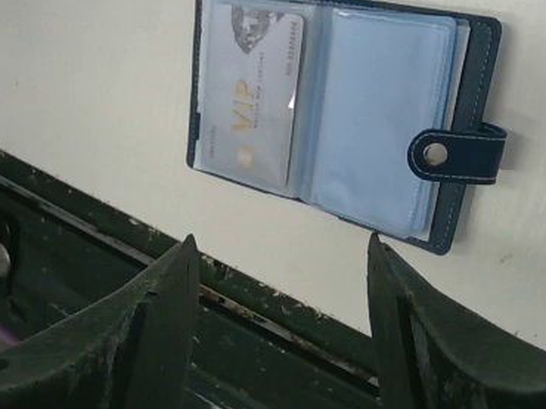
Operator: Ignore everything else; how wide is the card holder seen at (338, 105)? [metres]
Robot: Roughly 0.099 m.
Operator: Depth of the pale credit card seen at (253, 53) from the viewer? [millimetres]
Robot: Roughly 286 mm.
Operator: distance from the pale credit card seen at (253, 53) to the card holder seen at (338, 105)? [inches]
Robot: Roughly 2.1 in.
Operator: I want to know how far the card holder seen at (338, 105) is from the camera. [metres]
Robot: Roughly 0.270 m.
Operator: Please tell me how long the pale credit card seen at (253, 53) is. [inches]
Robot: Roughly 3.5 in.
